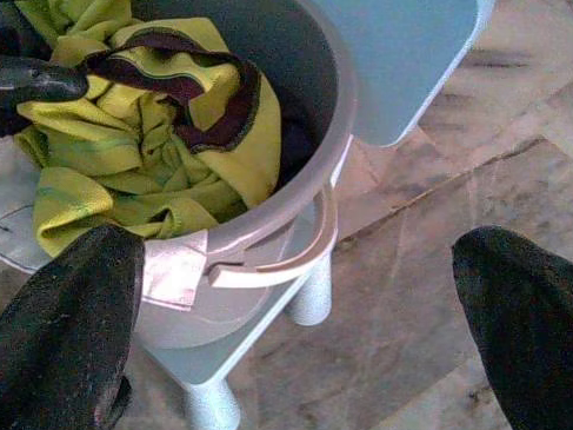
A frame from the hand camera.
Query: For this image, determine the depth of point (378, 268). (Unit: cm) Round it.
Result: 93 cm
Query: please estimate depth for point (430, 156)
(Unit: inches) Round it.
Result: 43 in
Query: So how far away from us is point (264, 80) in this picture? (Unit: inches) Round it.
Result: 15 in
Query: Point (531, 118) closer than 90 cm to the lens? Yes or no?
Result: no
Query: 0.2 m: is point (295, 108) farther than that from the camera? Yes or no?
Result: yes
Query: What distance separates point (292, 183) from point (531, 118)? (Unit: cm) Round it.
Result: 107 cm
